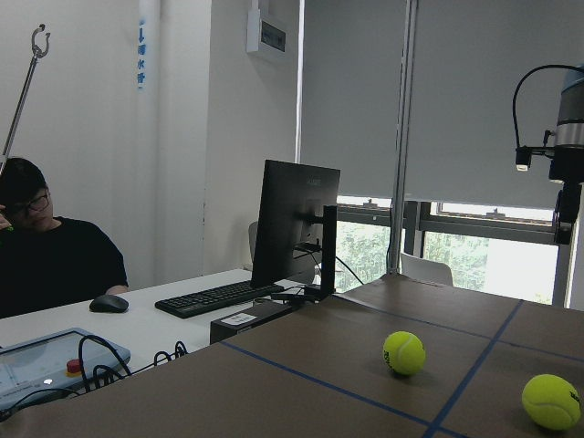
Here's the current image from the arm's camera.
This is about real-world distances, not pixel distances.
[request] Compute the norm of the vector from pixel <88, 93> to pixel <71, 235>.
[reply] about 1.2m
[request] Which has the larger distance to the camera, pixel <40, 258> or pixel <83, 112>?
[reply] pixel <83, 112>
[request] Where along the depth axis is pixel <187, 388>, counting from the camera?
[reply] about 0.6m
[request] How far off is pixel <306, 256> from whoever took this picture?
[reply] about 1.3m
[request] I wonder if pixel <180, 208> is further away from the camera than pixel <71, 235>.
[reply] yes
[request] depth of pixel <88, 93>
[reply] about 2.5m
[request] what is distance between pixel <180, 208> and pixel <306, 256>
[reply] about 1.4m
